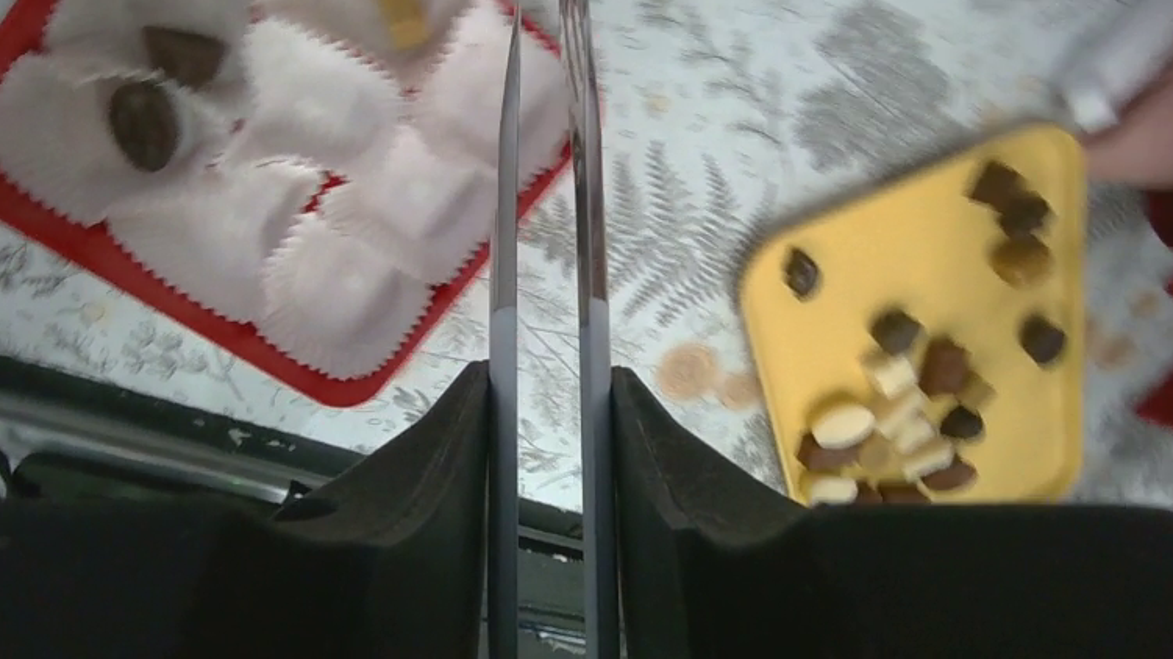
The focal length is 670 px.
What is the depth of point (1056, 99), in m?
0.385
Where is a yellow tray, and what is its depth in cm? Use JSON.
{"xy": [900, 244], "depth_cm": 39.8}
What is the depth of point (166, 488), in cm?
35.6
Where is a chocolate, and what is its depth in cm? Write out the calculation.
Position in the image: (141, 111)
Endpoints: (143, 81), (143, 170)
Size in the image = 170 - 81 = 89 px
Physical size ≈ 3.7 cm
Depth = focal length × physical size / size in the image = 670 × 3.7 / 89 = 27.9 cm
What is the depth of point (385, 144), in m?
0.293
